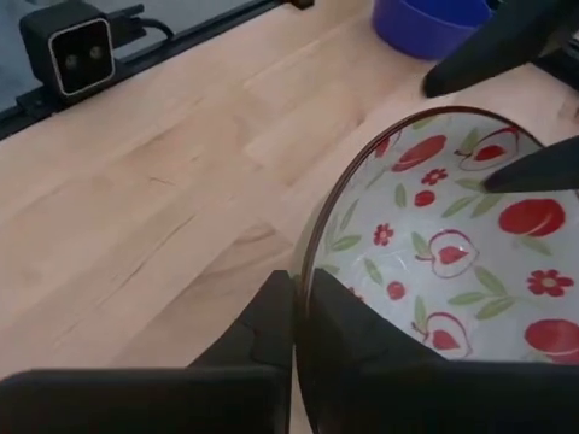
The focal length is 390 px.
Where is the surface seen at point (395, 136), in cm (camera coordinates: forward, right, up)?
(12.8, 3.3, 2.6)

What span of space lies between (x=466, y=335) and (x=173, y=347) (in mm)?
134

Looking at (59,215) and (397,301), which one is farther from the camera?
(59,215)

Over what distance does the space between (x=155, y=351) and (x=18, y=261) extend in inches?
3.42

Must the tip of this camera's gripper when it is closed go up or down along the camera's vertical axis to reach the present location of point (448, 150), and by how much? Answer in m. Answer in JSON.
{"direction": "up", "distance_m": 0.043}

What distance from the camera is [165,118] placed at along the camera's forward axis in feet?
0.908

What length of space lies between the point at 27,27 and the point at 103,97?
6.3 cm

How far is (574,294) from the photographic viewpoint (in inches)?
6.08

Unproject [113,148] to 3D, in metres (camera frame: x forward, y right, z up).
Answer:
(0.249, -0.115, 0.045)

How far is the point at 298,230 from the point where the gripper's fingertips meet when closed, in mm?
147

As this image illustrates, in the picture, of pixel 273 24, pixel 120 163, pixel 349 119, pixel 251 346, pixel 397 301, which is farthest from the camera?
pixel 273 24

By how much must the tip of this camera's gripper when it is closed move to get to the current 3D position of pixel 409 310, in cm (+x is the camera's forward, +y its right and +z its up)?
(4.2, 4.3, -1.6)

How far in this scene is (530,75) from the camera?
46.6cm

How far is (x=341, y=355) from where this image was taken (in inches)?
2.70

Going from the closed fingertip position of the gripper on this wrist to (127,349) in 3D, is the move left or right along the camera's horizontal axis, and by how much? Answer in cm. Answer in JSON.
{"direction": "left", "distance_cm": 8.2}

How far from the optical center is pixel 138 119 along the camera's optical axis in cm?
26.9

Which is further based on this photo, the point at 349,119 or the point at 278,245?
the point at 349,119

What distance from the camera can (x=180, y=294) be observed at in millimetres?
210

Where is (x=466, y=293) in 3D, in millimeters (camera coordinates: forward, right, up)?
(158, 69, -30)

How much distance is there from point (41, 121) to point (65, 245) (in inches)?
3.82

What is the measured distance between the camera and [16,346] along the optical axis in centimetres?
17.3

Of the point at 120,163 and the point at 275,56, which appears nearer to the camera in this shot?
the point at 120,163

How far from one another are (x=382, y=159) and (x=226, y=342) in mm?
90

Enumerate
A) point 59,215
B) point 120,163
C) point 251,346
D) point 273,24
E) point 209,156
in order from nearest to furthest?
point 251,346 < point 59,215 < point 120,163 < point 209,156 < point 273,24

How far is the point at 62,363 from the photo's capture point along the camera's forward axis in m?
0.175

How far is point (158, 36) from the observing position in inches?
12.49

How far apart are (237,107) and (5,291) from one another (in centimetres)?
19.8
